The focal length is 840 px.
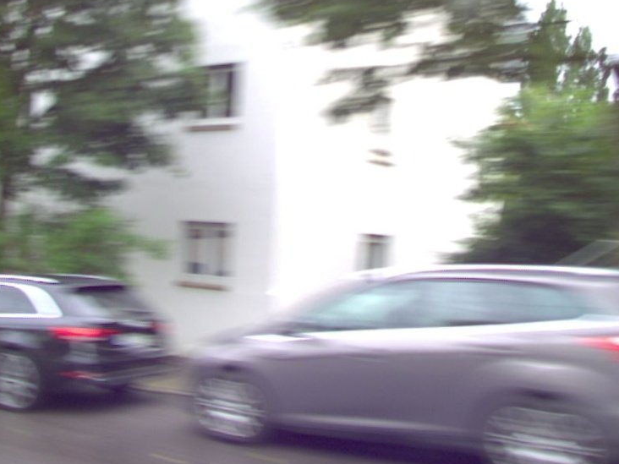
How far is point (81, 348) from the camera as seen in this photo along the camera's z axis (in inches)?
329

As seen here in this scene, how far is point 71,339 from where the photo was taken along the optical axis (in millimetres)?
8346

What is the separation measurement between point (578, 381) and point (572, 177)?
10.7 metres

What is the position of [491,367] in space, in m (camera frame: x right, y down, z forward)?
(1.22, 0.89, 5.74)

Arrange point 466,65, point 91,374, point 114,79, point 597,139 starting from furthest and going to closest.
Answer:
point 597,139, point 114,79, point 466,65, point 91,374

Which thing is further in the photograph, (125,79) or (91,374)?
(125,79)

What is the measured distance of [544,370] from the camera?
5544 mm

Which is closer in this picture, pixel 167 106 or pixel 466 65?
pixel 466 65

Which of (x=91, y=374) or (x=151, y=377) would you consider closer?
(x=91, y=374)

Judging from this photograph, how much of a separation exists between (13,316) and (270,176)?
21.9 ft

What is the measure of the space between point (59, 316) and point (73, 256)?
129 inches

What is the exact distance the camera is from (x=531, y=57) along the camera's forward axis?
9.02 m

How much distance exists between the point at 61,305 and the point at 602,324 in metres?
5.42

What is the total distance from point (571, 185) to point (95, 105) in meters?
8.57

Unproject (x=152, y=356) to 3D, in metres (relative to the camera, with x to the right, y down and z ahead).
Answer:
(-1.71, 1.31, 9.03)

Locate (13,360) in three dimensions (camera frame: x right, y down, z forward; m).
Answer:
(-3.08, 1.30, 8.61)

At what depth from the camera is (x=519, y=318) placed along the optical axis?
5.83 meters

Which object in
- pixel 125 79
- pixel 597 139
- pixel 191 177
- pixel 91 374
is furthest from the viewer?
pixel 191 177

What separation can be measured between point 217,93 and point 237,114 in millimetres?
2936

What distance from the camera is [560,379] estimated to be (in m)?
5.45

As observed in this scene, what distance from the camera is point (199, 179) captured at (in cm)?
1557

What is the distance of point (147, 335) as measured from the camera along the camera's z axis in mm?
9058

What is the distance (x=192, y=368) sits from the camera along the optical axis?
7344 mm
